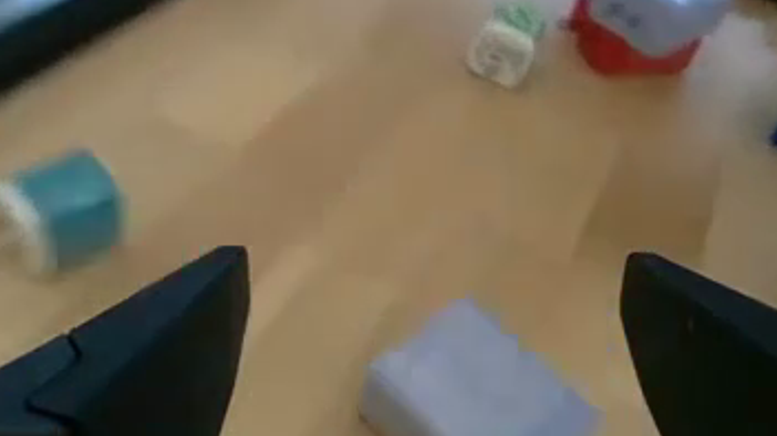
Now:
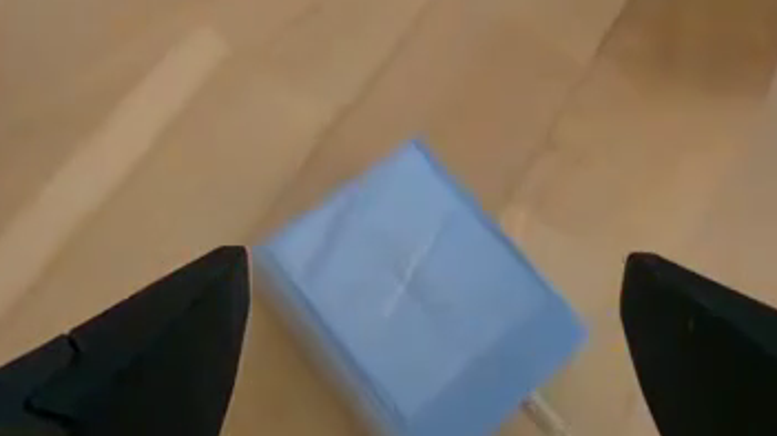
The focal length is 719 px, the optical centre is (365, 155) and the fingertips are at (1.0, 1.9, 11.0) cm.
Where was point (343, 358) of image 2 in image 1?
[437, 434]
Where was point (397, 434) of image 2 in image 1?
out of view
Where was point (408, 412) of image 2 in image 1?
out of view
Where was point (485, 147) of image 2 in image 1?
[507, 314]
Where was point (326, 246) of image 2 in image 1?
[417, 360]
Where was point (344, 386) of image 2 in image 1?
out of view
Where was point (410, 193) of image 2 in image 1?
[468, 328]
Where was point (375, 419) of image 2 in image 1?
out of view
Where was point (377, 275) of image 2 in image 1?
[453, 377]
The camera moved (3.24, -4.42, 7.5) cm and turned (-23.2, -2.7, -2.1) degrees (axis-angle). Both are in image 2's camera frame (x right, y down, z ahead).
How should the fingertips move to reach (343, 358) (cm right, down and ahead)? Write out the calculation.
Match in image 1: (437, 434)
Lens distortion: small
With the camera's turn undone = (437, 434) rotated by (23.2, 2.7, 2.1) degrees = (461, 133)
Shift in y = 133 - 358 = -225 px
Pixels from centre = 133 - 155 = -22 px
Depth = (focal length · move down - pixels from centre · move ahead) / shift = (719 · (-4.42) - (-22) · 7.5) / (-225) = (-3177.98 - (-165)) / (-225) = -3012.98 / (-225) = 13.4 cm
Right of the camera = (x - centre x) · depth / focal length = (343 - 365) · 13.4 / 719 = -0.4 cm
Down from the camera = (y - centre y) · depth / focal length = (358 - 155) · 13.4 / 719 = 3.8 cm
From the fingertips = (right, down, depth) - fingertips = (-0.4, 3.8, 13.4) - (1.0, 1.9, 11.0) = (-1.4, 1.9, 2.4) cm
Is that point where the fingertips would close? no
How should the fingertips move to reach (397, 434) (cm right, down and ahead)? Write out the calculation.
Match in image 1: out of view, so can't triangulate
Depth ≈ 13.0 cm
Right of the camera = (x - centre x) · depth / focal length = (397 - 365) · 13.0 / 719 = 0.6 cm
Down from the camera = (y - centre y) · depth / focal length = (434 - 155) · 13.0 / 719 = 5.0 cm
From the fingertips = (right, down, depth) - fingertips = (0.6, 5.0, 13.0) - (1.0, 1.9, 11.0) = (-0.4, 3.1, 2.0) cm
Is that point where the fingertips would close? no
